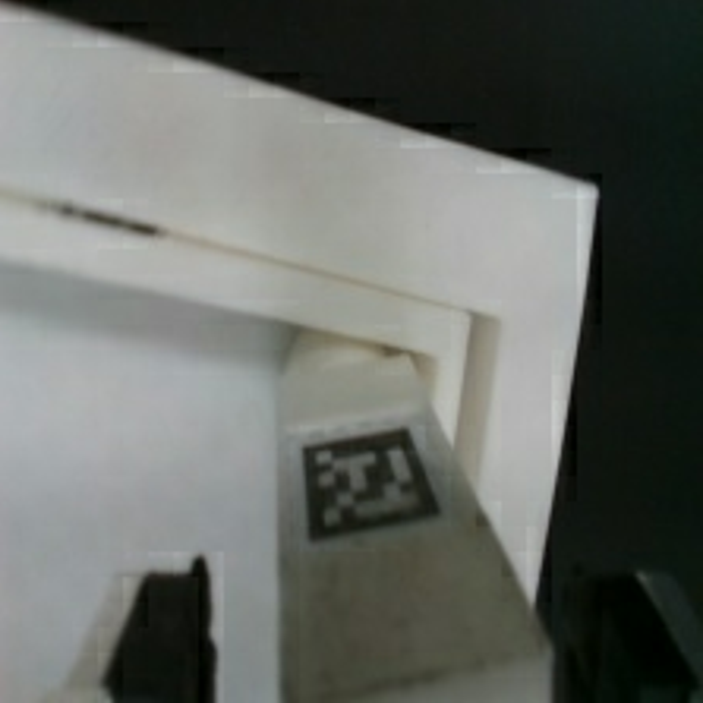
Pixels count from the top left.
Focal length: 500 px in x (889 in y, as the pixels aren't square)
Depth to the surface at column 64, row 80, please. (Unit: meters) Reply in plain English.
In this image, the depth of the surface at column 64, row 80 is roughly 0.094 meters.
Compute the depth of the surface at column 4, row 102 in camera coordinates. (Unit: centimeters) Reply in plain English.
Relative to the camera, the surface at column 4, row 102 sits at a depth of 9.3 centimeters.
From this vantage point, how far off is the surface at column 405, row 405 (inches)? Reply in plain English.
The distance from the camera to the surface at column 405, row 405 is 3.8 inches.
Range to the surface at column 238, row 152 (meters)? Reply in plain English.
The z-distance from the camera to the surface at column 238, row 152 is 0.100 meters.
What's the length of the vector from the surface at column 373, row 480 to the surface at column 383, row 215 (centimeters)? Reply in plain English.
Measured point to point, the surface at column 373, row 480 and the surface at column 383, row 215 are 3.7 centimeters apart.
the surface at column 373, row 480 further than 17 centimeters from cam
Nope.
